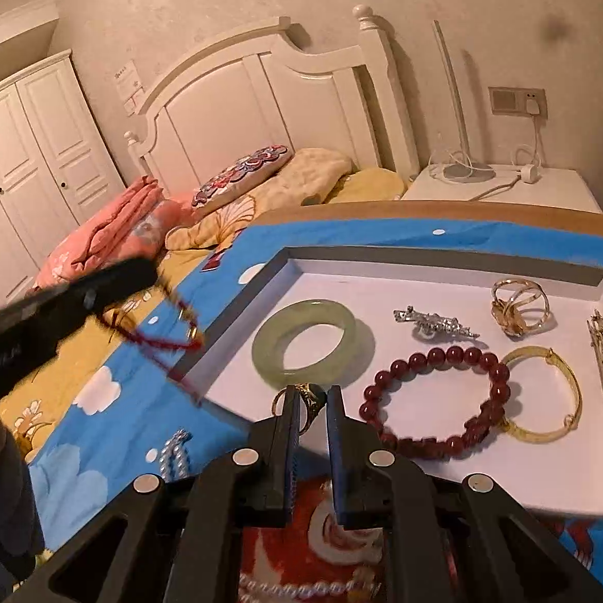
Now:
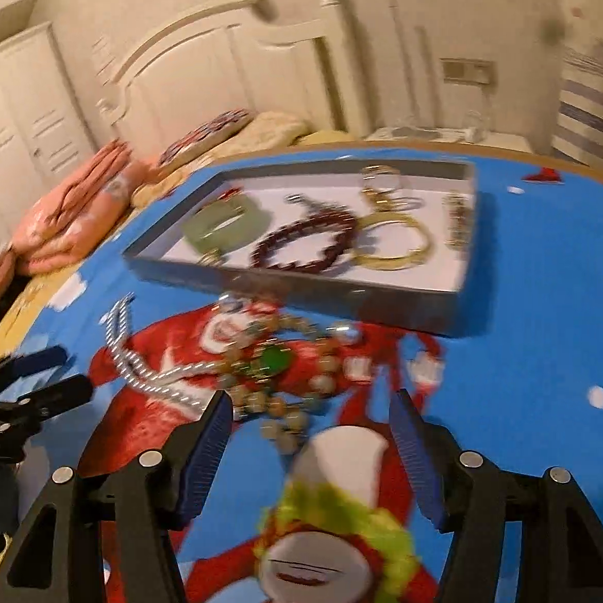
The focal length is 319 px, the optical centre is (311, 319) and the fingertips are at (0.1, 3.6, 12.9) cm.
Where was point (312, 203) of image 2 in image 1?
[423, 322]
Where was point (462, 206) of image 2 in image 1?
out of view
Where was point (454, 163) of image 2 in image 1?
[591, 266]
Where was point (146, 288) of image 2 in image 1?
[205, 423]
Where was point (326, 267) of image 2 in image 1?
[469, 445]
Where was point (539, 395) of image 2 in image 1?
out of view
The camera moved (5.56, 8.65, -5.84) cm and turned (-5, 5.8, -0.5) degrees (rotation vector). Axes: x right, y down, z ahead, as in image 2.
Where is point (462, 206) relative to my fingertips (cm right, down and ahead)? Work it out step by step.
Same point in image 1: out of view, so can't triangulate
Estimated depth ≈ 21.5 cm
Right of the camera ≈ 11.7 cm
Down from the camera ≈ -8.7 cm
Offset = (right, down, depth) - fingertips = (11.7, -8.7, 21.5) - (0.1, 3.6, 12.9) = (11.6, -12.3, 8.6) cm
Between the fingers? no
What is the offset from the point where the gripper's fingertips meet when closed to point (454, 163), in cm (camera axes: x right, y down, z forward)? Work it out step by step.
Same point in image 1: (591, 266)
Lens distortion: too large to triangulate
Estimated depth ≈ 23.4 cm
Right of the camera ≈ 12.5 cm
Down from the camera ≈ -13.7 cm
Offset = (right, down, depth) - fingertips = (12.5, -13.7, 23.4) - (0.1, 3.6, 12.9) = (12.4, -17.3, 10.5) cm
Between the fingers? no
